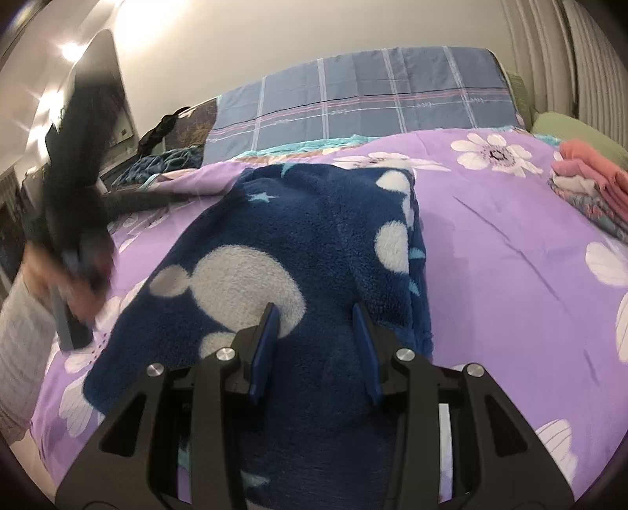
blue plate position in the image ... no blue plate visible
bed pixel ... (502,243)
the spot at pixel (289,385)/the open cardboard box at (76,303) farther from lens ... not in frame
